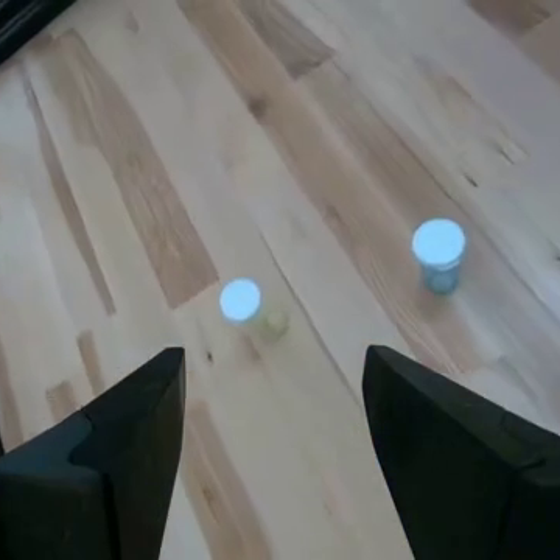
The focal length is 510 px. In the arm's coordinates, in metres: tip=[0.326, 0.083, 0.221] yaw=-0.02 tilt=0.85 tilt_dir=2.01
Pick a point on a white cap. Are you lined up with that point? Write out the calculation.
White cap: pixel (241, 293)
Spot straight below the gripper: (421, 444)
Gap right in the picture ≈ -0.084 m
Gap up in the picture ≈ 0.086 m
Picture right, in the arm's axes = (cos(yaw), sin(yaw)) = (cos(-0.02), sin(-0.02)) = (1.000, -0.020)
Picture up, in the arm's axes = (-sin(yaw), cos(yaw)) = (0.020, 1.000)
Move = gap right × picture right + gap up × picture up = -0.084 × (1.000, -0.020) + 0.086 × (0.020, 1.000) = (-0.082, 0.088) m
New position = tip + move = (0.326, 0.083) + (-0.082, 0.088) = (0.244, 0.171) m
Length of the move = √((-0.082)² + 0.088²) = 0.120 m
Lined up (within 0.02 m)? 0.120 ≥ 0.02, so no
